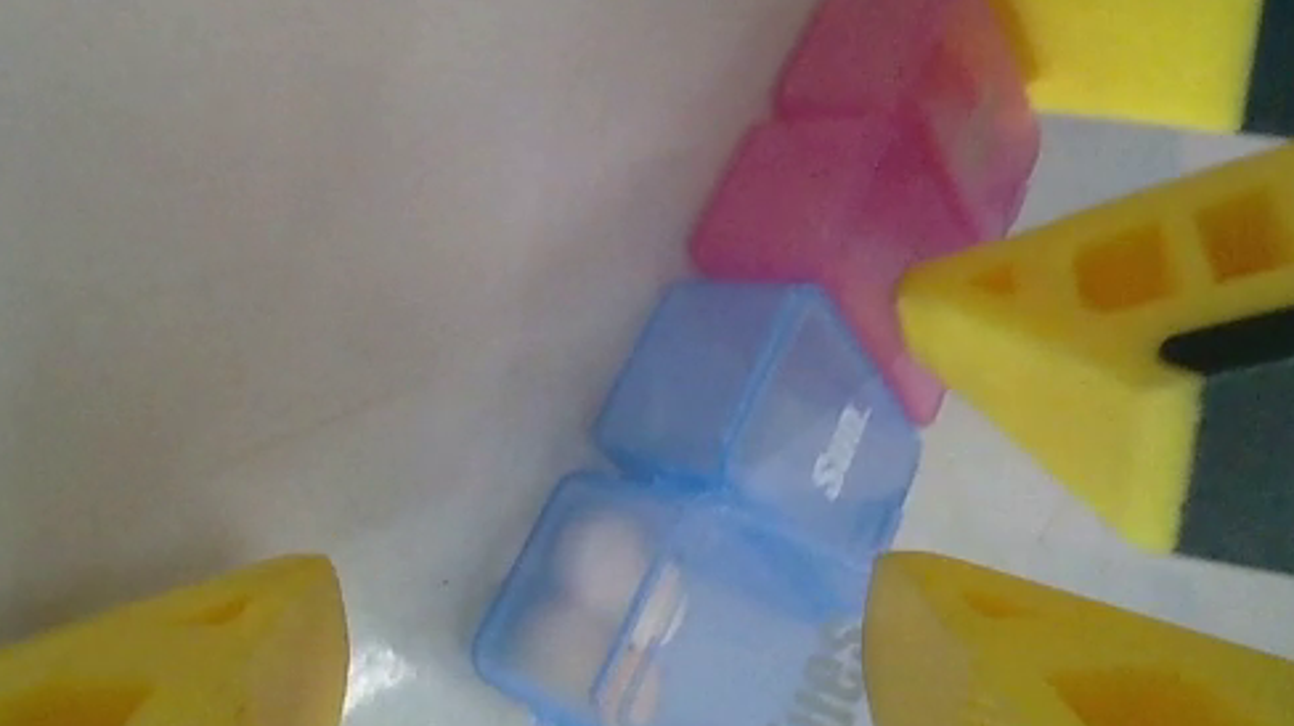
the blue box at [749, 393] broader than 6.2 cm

no

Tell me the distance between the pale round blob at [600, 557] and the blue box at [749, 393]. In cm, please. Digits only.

2.4

